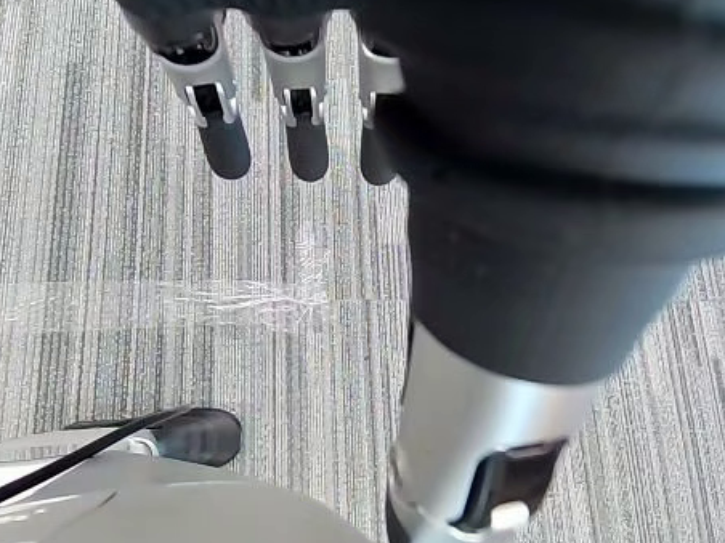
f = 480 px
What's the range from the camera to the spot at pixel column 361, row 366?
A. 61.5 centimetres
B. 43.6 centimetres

A

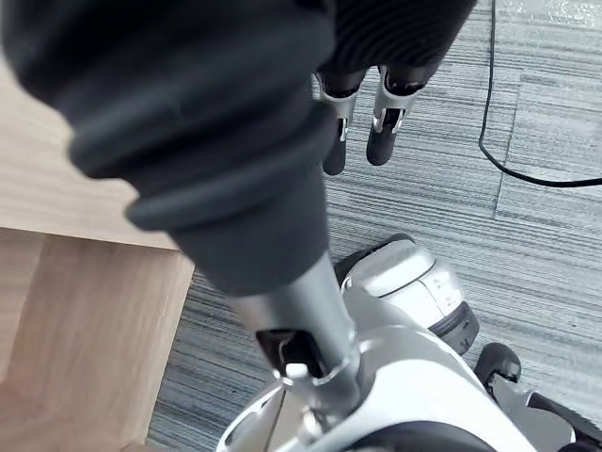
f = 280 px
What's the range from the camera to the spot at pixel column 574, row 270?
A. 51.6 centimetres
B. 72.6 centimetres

A

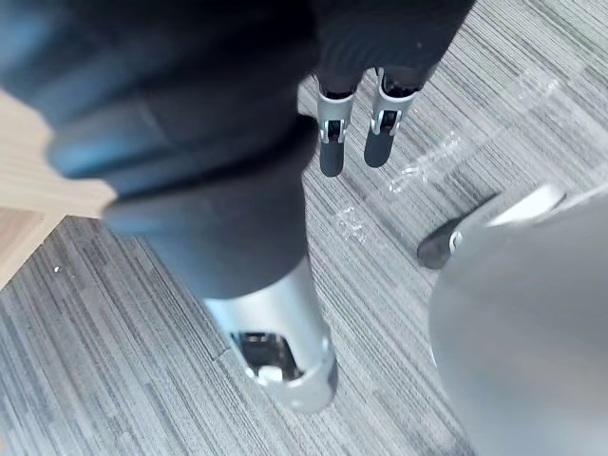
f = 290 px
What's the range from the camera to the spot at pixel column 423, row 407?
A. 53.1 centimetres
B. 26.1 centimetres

A

